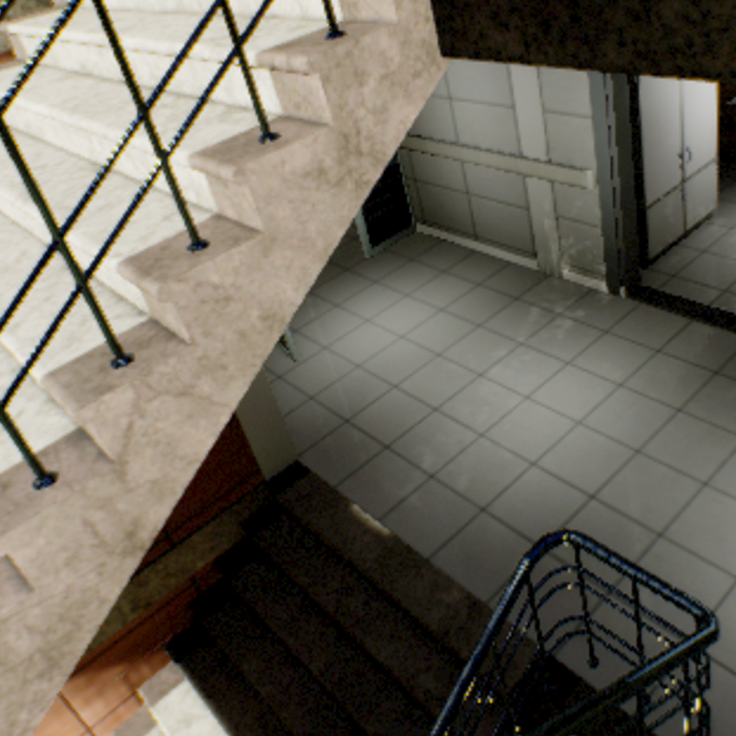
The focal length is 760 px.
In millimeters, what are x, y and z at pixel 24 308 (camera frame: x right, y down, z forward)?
(-957, -180, 2287)

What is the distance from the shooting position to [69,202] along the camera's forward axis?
2417 mm

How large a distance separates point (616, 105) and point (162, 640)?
5.09 meters

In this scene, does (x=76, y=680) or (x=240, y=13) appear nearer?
(x=240, y=13)

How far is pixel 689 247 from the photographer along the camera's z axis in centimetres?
678

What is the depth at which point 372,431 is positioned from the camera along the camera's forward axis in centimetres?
586

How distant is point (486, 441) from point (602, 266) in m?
2.11

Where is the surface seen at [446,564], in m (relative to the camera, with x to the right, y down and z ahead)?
(0.51, 1.18, 4.70)

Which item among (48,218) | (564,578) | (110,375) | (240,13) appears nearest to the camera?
(48,218)

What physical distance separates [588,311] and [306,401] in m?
2.52

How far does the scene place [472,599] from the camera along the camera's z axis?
445 cm

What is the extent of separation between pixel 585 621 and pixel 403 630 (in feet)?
4.15

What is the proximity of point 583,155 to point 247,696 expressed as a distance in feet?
15.2

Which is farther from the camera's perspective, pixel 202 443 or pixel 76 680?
pixel 76 680

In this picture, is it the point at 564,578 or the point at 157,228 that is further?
the point at 564,578

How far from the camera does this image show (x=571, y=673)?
3.94 m

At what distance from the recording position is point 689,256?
6.65 m

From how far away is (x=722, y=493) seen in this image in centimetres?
452

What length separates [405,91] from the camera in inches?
78.3

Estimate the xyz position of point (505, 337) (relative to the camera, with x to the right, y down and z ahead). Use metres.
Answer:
(1.21, -0.28, 6.39)

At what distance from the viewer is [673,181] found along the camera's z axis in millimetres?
6395

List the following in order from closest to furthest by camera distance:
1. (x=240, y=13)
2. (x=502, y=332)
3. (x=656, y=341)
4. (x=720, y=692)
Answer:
(x=240, y=13) < (x=720, y=692) < (x=656, y=341) < (x=502, y=332)

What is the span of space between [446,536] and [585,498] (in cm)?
92
